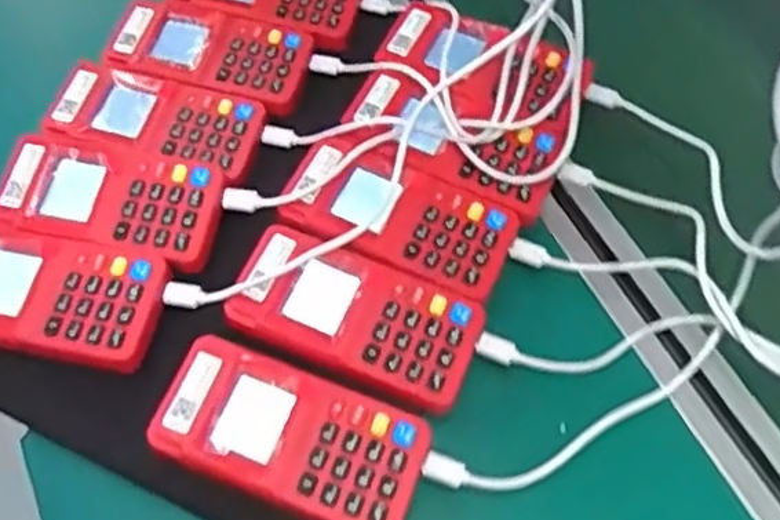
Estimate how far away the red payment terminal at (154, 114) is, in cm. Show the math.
Edges: (61, 88), (257, 147)
Actual size ≈ 11.6 cm
Size in the image = √((257 − 61)² + (147 − 88)²) = 205 px
Focal length ≈ 820 px
Distance from the camera = focal length × actual size / size in the image = 820 × 11.6 / 205 = 46.4 cm
